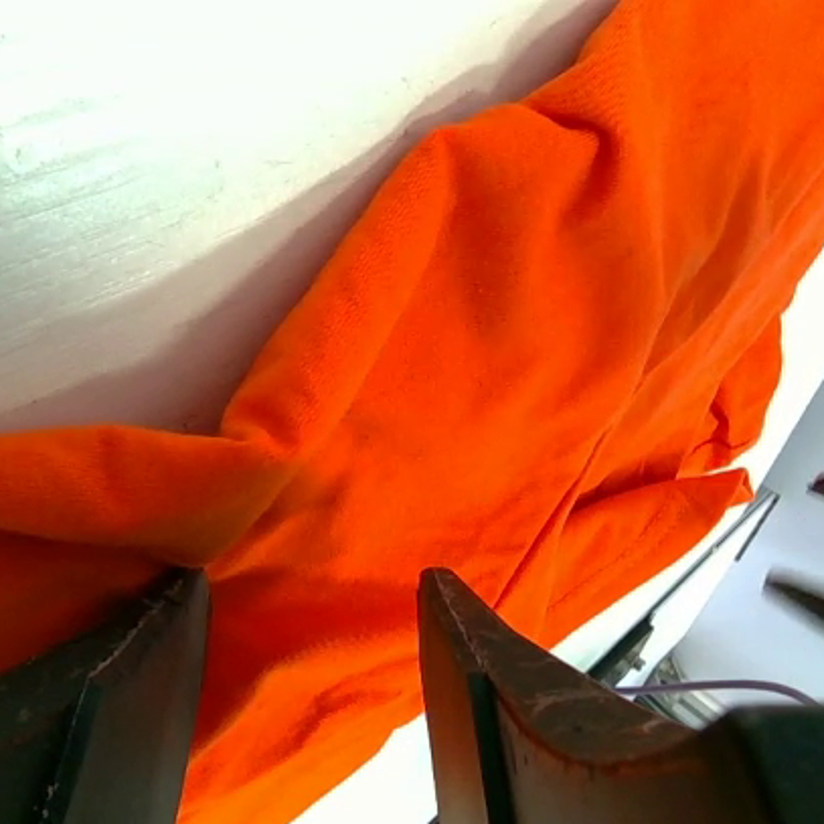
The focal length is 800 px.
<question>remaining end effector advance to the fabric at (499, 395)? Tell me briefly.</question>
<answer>0.041 meters or so.</answer>
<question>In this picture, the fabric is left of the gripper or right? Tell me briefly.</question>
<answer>I'm going with right.</answer>
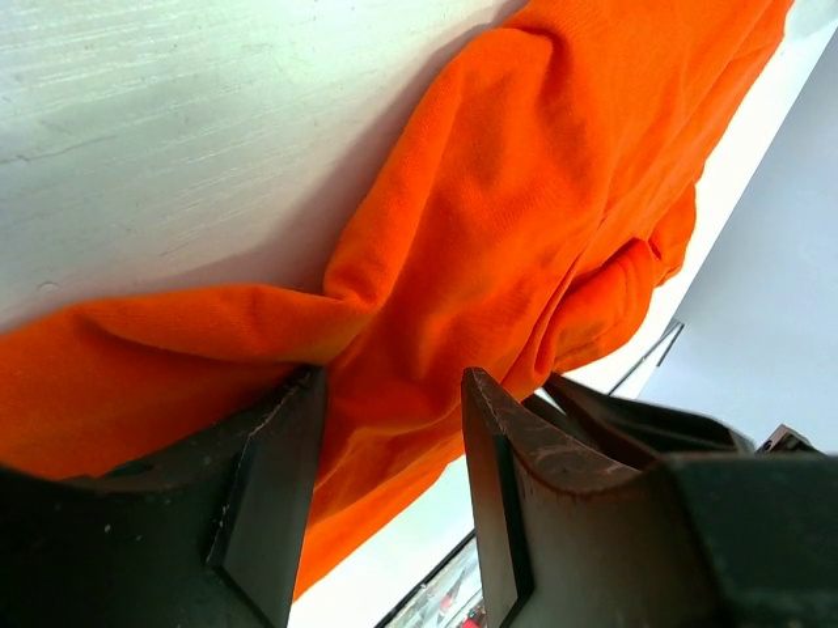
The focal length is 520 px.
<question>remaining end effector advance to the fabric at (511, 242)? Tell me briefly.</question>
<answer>0.027 meters or so.</answer>
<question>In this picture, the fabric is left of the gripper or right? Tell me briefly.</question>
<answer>I'm going with right.</answer>
